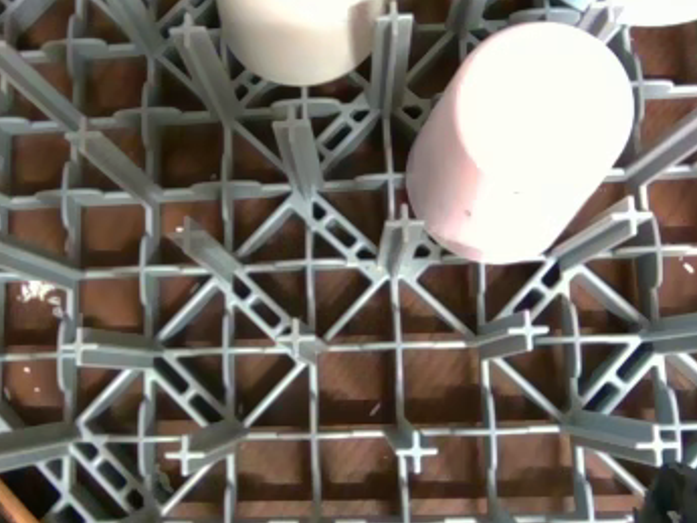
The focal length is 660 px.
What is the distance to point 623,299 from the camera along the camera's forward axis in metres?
0.301

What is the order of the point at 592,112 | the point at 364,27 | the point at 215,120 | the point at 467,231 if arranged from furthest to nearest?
the point at 215,120 → the point at 364,27 → the point at 467,231 → the point at 592,112

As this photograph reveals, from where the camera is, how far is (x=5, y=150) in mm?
308

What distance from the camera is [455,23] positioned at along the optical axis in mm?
306

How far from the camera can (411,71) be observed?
1.021 ft

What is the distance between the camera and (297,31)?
265 millimetres

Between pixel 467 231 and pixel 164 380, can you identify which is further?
pixel 164 380

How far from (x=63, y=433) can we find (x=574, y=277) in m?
0.234

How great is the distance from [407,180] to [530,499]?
150 mm

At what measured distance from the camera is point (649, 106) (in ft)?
1.021

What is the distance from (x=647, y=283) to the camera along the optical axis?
29.6 cm

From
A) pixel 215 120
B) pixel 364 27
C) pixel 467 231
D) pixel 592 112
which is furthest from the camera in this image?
pixel 215 120

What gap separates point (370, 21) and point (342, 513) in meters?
0.213

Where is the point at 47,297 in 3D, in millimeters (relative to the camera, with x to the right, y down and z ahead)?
(-147, 18, 311)

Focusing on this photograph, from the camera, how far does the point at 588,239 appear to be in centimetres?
26.4

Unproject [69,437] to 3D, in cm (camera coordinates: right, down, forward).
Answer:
(-12.1, 7.6, 27.4)

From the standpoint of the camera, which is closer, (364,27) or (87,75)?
(364,27)

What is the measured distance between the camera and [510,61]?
8.24 inches

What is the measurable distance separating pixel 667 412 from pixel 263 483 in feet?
0.583

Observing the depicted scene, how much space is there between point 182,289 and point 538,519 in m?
0.188

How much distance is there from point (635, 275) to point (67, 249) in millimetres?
260

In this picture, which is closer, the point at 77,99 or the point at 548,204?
the point at 548,204

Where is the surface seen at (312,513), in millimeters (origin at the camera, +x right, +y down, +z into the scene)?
(-16, 109, 279)
